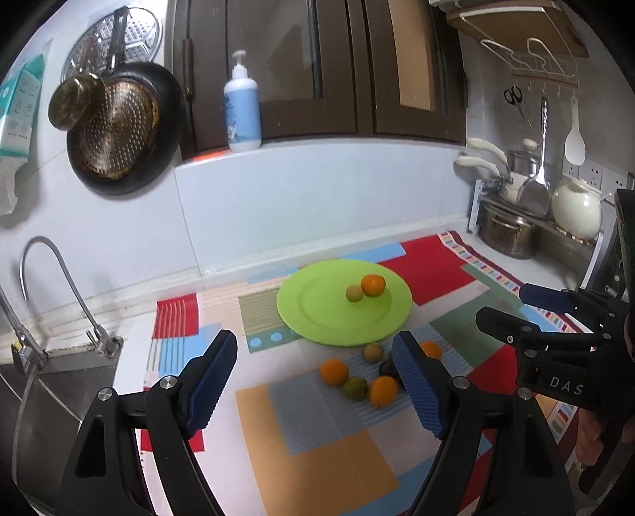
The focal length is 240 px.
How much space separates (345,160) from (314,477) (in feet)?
1.559

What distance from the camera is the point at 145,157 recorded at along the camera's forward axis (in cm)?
26.3

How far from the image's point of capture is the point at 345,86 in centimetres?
40.2

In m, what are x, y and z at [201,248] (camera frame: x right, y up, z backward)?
(-0.202, 0.038, -0.404)

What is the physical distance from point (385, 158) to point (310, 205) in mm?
186

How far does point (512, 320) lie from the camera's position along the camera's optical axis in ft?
0.361

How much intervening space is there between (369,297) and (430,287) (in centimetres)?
12.6

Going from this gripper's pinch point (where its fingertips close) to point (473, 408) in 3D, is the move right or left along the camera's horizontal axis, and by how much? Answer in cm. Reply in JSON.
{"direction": "right", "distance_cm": 5.1}

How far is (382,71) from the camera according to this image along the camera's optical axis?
399mm

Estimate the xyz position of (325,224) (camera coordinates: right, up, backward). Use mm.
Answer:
(22, 87, -472)

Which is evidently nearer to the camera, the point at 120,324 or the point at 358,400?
the point at 358,400

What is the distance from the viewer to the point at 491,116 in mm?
470

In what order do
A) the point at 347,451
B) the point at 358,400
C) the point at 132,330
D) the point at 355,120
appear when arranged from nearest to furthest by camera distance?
the point at 347,451 → the point at 358,400 → the point at 132,330 → the point at 355,120

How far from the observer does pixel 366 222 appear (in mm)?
504

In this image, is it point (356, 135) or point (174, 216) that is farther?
point (356, 135)

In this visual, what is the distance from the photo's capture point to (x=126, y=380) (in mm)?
257

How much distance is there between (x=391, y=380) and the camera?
239mm

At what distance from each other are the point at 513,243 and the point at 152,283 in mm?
828

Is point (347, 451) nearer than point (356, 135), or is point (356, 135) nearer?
point (347, 451)

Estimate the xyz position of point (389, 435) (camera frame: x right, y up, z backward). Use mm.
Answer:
(79, -174, -204)

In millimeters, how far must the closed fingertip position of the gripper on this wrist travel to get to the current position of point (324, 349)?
202

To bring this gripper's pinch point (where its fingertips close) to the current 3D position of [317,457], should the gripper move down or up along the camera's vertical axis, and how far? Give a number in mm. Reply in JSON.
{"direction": "down", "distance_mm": 153}

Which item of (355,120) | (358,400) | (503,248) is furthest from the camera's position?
(503,248)

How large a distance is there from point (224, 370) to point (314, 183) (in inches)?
15.21

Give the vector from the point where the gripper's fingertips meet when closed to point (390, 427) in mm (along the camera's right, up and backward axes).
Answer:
(81, -135, -81)

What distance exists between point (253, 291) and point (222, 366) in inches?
13.66

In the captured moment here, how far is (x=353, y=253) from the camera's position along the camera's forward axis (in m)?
0.506
